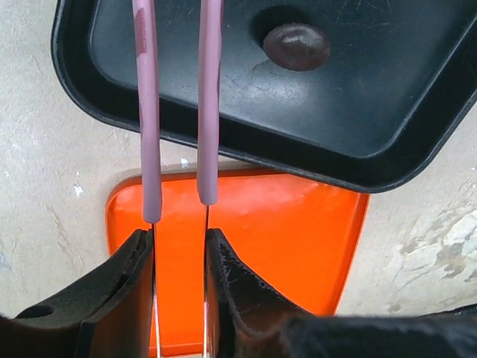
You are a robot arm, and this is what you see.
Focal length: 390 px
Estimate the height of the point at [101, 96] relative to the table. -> Approximately 1.5 centimetres
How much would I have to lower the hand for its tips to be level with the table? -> Approximately 10.4 centimetres
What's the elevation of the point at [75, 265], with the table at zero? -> Approximately 0.0 centimetres
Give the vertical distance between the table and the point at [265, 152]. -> Approximately 1.9 centimetres
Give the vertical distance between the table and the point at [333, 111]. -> Approximately 0.0 centimetres
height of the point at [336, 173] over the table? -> Approximately 1.9 centimetres
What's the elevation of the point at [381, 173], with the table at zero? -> Approximately 1.5 centimetres
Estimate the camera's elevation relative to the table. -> Approximately 21.7 centimetres
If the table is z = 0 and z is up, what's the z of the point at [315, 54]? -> Approximately 2.0 centimetres
